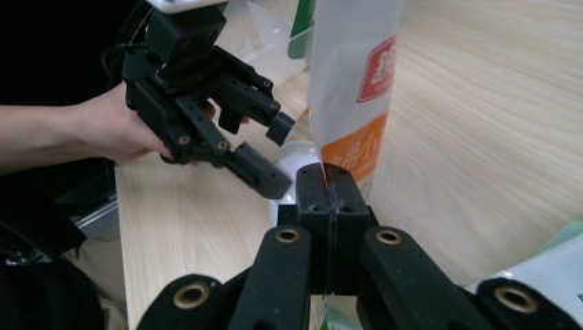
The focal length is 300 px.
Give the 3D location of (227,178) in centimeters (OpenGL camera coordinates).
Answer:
(-6.4, -1.3, -29.9)

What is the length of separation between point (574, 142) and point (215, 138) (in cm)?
25.8

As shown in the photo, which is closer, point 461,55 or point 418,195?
point 418,195

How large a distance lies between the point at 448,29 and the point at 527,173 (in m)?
0.22

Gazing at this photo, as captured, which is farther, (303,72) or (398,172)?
(303,72)

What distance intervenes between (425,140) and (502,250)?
105 millimetres

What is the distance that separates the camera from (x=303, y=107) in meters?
0.34

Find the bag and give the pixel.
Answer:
(354,83)

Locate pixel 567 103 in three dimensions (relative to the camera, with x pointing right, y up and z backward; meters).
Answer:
(0.225, 0.050, -0.242)

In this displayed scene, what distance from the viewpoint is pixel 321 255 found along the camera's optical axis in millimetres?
78

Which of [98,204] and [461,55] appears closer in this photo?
[461,55]

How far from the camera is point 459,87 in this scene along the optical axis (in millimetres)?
287

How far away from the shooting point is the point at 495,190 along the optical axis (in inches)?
8.40

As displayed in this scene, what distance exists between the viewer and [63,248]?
18.64 inches

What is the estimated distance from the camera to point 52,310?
0.988 feet

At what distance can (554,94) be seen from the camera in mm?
252

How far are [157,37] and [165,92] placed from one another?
0.03 meters

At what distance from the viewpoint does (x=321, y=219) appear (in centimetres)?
7.7
